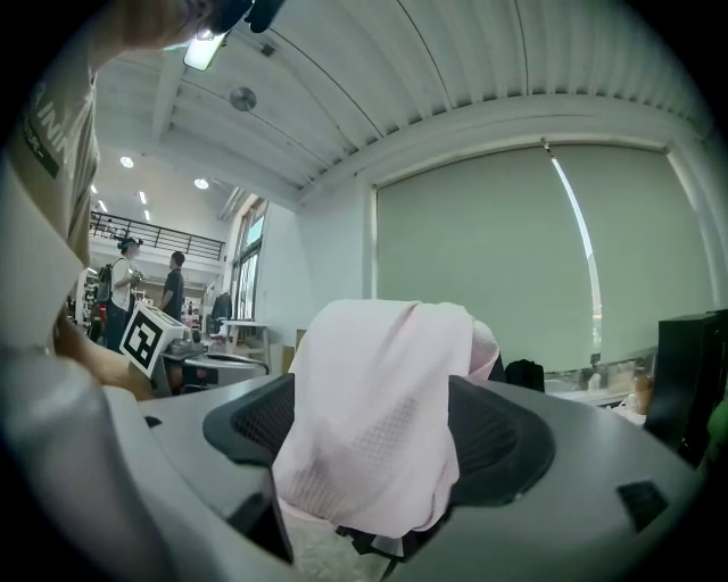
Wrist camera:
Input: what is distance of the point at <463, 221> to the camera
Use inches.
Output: 48.4 inches
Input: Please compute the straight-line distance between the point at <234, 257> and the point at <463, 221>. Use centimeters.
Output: 678.4 centimeters
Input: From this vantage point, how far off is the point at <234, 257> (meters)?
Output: 5.205 meters
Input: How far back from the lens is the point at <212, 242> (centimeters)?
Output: 522.0 centimeters
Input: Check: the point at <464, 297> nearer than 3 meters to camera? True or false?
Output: true
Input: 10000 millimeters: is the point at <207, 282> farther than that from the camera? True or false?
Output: false
